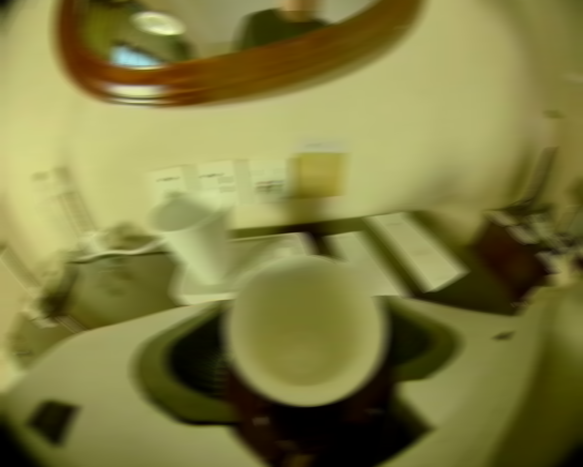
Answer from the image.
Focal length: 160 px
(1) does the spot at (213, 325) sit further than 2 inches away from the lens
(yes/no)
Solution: yes
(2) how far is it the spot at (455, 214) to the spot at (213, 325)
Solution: 32.2 inches
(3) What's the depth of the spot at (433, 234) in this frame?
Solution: 12.6 inches
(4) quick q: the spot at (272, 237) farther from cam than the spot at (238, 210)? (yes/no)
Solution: no
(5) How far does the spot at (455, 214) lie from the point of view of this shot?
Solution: 18.5 inches
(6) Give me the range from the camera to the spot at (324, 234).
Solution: 13.1 inches
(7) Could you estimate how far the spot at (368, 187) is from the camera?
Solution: 13.4 inches
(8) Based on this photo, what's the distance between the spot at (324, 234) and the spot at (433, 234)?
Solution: 11.3 inches
